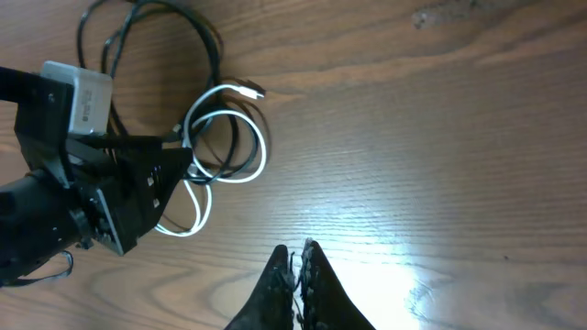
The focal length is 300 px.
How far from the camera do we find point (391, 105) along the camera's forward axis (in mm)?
253

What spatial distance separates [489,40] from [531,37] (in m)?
0.026

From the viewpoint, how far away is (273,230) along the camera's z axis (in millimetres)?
314

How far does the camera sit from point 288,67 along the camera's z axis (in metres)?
0.277

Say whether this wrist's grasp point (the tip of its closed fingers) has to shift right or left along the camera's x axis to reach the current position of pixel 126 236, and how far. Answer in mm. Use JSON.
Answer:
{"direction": "left", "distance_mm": 118}

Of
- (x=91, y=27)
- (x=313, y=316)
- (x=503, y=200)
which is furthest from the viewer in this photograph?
(x=91, y=27)

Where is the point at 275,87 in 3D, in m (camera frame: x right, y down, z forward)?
(-0.015, -0.073, 0.285)

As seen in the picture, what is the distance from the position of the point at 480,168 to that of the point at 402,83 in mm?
93

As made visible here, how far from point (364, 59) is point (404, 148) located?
8.4 centimetres

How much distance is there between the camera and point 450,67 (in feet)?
0.763

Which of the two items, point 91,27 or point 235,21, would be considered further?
point 91,27

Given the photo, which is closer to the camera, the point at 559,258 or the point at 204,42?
the point at 559,258

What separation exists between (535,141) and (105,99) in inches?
12.23

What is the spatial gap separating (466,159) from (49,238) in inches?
12.02

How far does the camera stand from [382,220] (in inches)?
10.76

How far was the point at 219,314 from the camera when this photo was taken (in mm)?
363

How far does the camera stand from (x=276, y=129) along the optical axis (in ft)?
0.960

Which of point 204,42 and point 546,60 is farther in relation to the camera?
point 204,42

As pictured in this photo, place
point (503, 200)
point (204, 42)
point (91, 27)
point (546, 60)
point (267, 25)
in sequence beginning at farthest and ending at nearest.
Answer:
1. point (91, 27)
2. point (204, 42)
3. point (267, 25)
4. point (503, 200)
5. point (546, 60)

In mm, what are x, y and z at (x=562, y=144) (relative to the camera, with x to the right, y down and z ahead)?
(201, -14, 218)

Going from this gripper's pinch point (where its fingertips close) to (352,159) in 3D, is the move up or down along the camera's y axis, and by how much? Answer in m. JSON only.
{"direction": "up", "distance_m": 0.039}

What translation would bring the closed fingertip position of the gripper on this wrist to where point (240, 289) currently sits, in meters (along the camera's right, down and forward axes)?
(-0.058, 0.111, 0.250)

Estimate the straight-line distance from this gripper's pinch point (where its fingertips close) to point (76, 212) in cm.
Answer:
17.9

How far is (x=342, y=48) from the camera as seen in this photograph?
25.8 cm

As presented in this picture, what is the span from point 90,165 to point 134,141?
6.7 cm

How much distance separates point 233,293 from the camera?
34.9cm

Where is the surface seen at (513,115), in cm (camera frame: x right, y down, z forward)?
(16.9, -3.7, 22.5)
